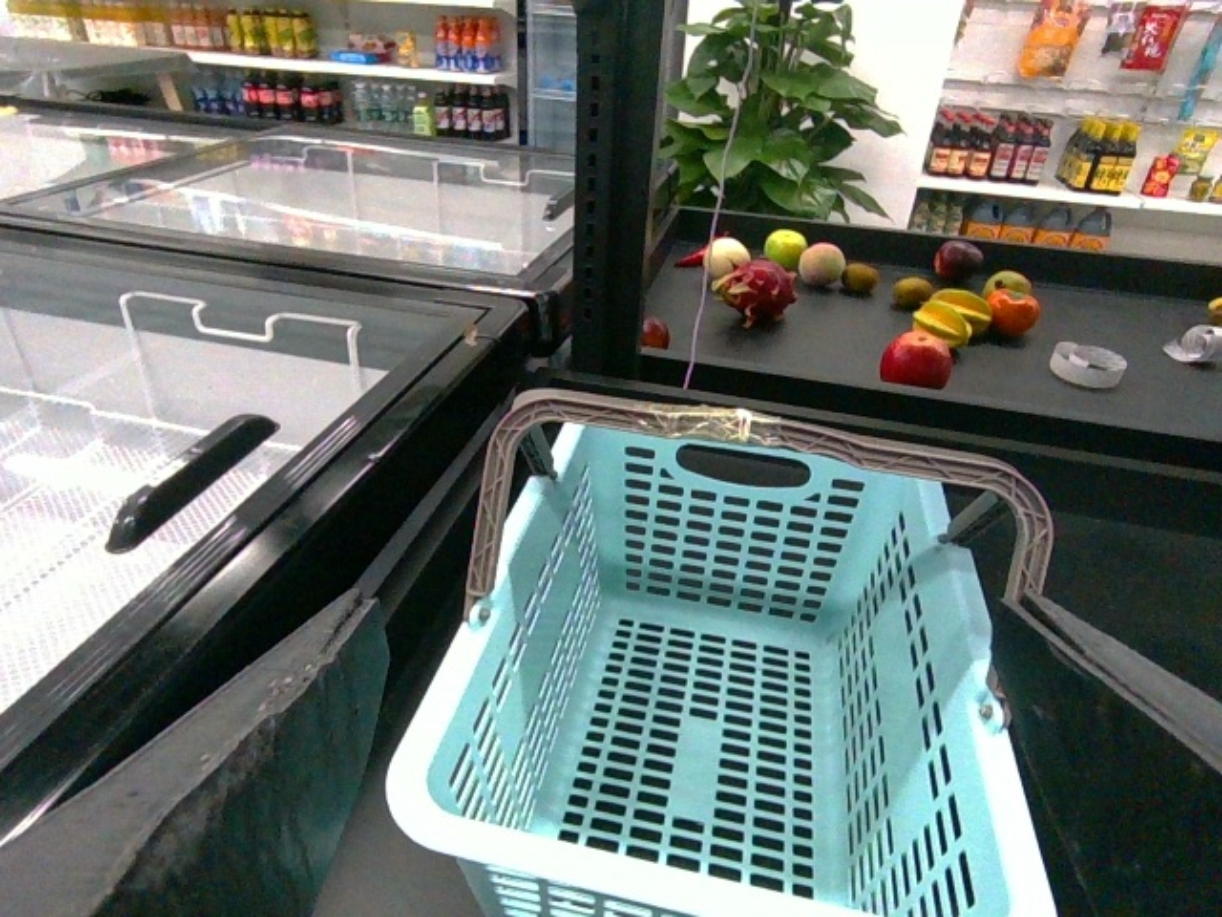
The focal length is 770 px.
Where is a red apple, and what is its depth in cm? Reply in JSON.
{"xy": [919, 358], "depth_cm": 108.7}
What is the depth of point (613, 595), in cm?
71.4
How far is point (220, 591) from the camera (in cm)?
48.5
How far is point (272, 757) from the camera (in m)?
0.072
